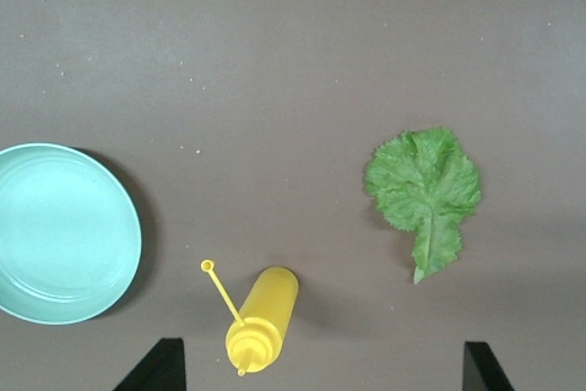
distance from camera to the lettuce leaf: 511 mm
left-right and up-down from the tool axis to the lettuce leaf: 80 mm right and 22 mm up
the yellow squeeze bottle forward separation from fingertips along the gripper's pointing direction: 216 mm
